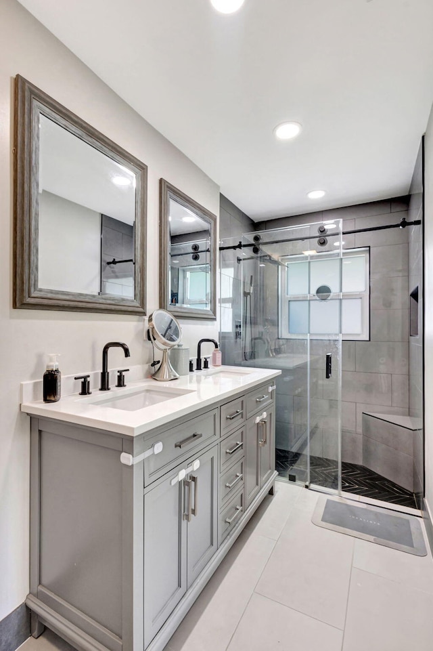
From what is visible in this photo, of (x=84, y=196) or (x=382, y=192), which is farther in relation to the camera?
(x=382, y=192)

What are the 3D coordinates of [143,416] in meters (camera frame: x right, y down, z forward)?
(-0.26, 0.32, 1.09)

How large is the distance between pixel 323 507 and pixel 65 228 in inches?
94.1

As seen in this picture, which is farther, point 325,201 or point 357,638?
point 325,201

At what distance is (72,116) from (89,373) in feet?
3.83

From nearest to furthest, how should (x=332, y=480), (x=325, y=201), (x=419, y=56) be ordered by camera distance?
(x=419, y=56), (x=332, y=480), (x=325, y=201)

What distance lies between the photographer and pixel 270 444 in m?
2.26

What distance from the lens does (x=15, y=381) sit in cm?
119

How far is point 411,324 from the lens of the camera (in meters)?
2.70

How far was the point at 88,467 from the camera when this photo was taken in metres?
1.12

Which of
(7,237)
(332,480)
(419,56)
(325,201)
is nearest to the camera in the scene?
(7,237)

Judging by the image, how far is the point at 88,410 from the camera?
1.15 metres

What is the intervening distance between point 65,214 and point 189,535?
149 centimetres

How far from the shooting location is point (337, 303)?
2480 millimetres

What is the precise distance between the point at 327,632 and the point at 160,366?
141cm

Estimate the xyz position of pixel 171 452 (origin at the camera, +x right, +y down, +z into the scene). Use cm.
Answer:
(-17, 49, 120)

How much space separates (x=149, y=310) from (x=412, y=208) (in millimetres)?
2309

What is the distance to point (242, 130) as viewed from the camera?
1937 mm

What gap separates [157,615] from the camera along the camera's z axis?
112cm

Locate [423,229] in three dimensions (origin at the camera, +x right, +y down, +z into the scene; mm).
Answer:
(1375, -633, 2061)

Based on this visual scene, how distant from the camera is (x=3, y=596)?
1.17m

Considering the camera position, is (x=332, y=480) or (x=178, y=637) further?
(x=332, y=480)

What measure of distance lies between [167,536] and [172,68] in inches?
80.7
